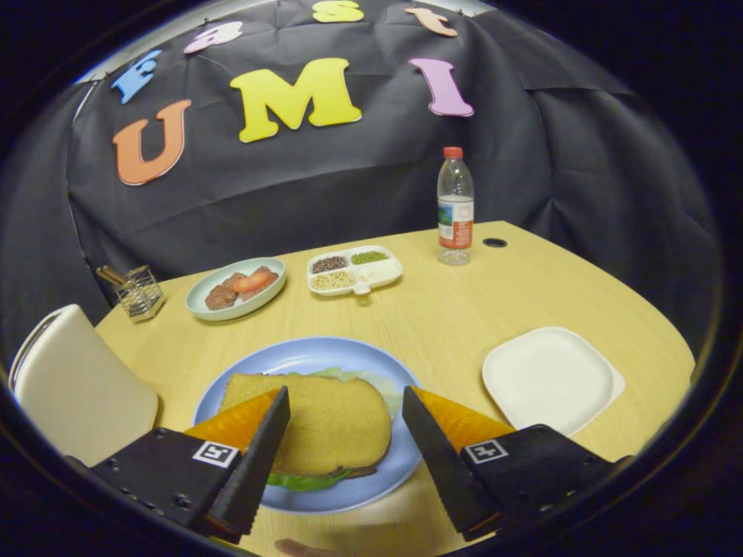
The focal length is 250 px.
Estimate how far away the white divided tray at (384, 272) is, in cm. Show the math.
Real size ≈ 16.7 cm
Edge pixels: (307, 280), (401, 264)
Size in the image = √((401 − 307)² + (280 − 264)²) = 95 px
Depth = focal length × real size ÷ size in the image = 250 × 16.7 ÷ 95 = 43.9 cm
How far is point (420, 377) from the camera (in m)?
0.219
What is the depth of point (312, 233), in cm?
70.8
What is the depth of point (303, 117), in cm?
54.2
